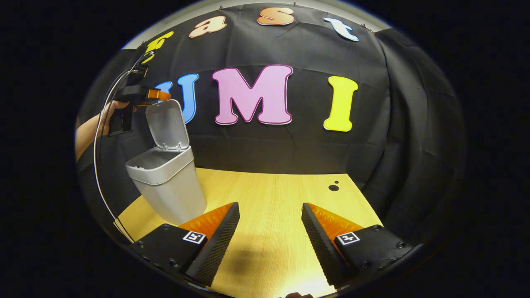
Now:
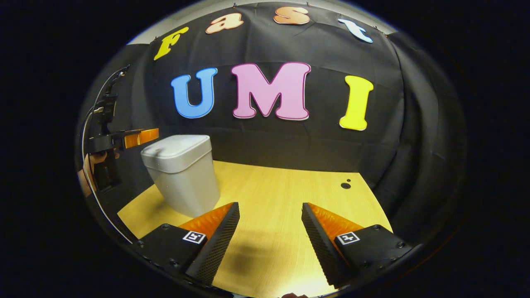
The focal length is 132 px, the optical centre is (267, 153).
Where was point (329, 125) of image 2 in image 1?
[313, 128]
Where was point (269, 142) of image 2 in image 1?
[252, 148]
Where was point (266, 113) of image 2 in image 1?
[248, 119]
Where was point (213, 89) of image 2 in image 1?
[194, 96]
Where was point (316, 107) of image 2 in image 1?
[299, 110]
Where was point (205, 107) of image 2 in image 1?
[187, 114]
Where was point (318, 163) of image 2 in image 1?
[303, 166]
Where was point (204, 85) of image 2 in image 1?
[186, 91]
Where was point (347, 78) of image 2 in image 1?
[330, 78]
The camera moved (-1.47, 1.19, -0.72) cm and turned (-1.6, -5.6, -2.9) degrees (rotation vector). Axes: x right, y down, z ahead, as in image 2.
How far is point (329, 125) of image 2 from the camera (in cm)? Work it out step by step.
Same point in image 1: (313, 128)
Lens distortion: too large to triangulate
Depth by eye ~ 54.3 cm
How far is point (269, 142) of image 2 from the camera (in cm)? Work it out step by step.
Same point in image 1: (252, 148)
Lens distortion: small
Without the rotation = (252, 148) rotated by (1.6, 5.6, 2.9) degrees = (265, 144)
Shift in x = 265 - 269 = -4 px, too small to triangulate
Depth by eye ~ 65.4 cm
